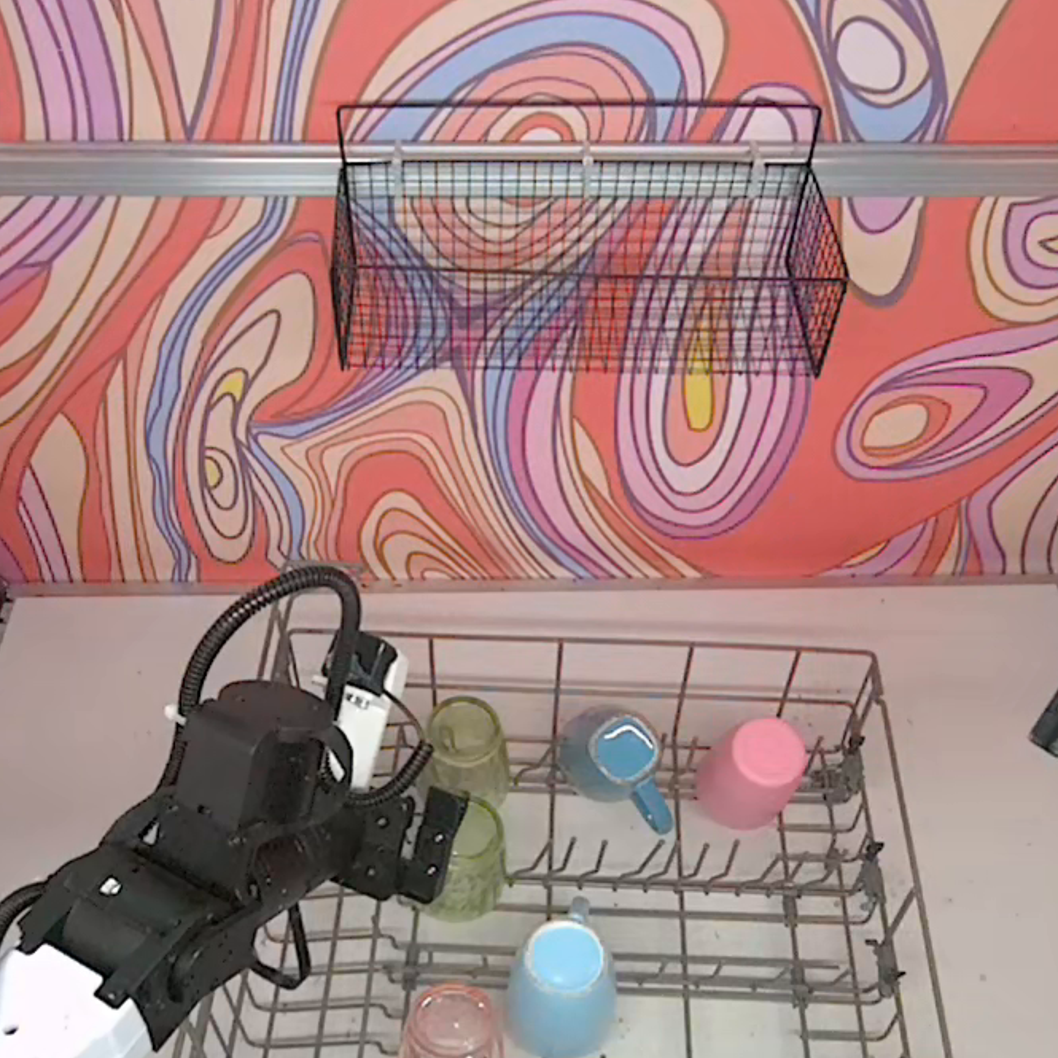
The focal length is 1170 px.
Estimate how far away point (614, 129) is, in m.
0.934
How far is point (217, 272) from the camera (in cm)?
101.4
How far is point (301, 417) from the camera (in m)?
1.124
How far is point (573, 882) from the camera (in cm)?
95.7
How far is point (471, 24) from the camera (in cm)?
87.6
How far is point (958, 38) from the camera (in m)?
0.888
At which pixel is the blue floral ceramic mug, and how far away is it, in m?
(605, 754), 0.898 m
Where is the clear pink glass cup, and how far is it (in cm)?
(452, 1052), 78.4 cm
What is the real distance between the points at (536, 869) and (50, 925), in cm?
49.1
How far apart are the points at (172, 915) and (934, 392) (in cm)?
92.0
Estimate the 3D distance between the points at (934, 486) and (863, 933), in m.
0.509
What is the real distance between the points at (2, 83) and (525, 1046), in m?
0.837
